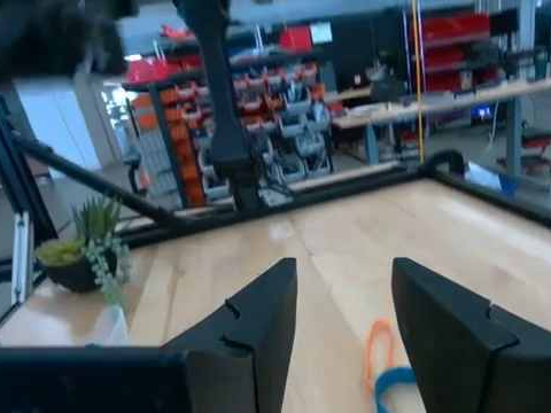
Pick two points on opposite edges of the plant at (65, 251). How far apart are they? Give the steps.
Actual size ≈ 5.9 cm
Edges: (36, 254), (82, 250)
Apparent size = √((82 - 36)² + (254 - 250)²) = 46 px
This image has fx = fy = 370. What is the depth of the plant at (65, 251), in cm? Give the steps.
Depth = focal length × actual size / apparent size = 370 × 5.9 / 46 = 47.5 cm
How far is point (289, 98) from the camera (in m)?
2.120
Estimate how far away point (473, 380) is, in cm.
6.4
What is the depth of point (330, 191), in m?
0.732
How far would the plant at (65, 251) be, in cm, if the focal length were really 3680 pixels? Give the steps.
Depth = focal length × actual size / apparent size = 3680 × 5.9 / 46 = 472.0 cm
